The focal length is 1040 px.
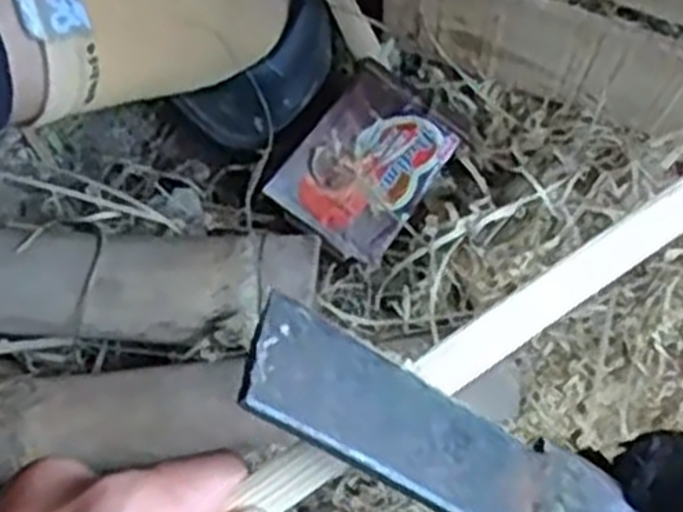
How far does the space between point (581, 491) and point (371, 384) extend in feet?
0.24

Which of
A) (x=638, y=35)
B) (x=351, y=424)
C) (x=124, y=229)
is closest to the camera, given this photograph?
(x=351, y=424)

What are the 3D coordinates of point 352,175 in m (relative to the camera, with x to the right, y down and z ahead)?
(0.006, -0.040, 0.523)

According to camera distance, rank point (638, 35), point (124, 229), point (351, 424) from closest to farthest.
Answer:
point (351, 424) → point (638, 35) → point (124, 229)

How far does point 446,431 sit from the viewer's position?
275 mm

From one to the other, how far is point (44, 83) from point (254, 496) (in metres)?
0.24

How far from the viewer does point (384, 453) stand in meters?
0.26

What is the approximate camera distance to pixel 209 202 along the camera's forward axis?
0.55 meters

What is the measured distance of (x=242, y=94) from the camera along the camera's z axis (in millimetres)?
534

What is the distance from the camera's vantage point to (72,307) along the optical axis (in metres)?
0.49

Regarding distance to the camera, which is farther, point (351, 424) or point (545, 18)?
point (545, 18)

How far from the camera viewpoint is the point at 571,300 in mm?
298

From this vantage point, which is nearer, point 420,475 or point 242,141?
point 420,475

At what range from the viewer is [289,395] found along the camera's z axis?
24.9cm

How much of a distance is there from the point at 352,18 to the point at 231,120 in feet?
0.27

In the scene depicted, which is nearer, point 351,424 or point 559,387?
point 351,424

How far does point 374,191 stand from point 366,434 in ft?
0.89

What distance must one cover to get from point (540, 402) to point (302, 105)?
0.19 metres

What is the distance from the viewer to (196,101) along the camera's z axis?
0.54m

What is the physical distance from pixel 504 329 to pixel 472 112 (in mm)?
267

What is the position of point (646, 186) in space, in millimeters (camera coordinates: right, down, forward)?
(154, -35, 524)

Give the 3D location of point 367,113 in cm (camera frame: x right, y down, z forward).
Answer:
(1.3, -7.2, 52.9)

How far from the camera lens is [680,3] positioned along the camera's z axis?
16.46 inches
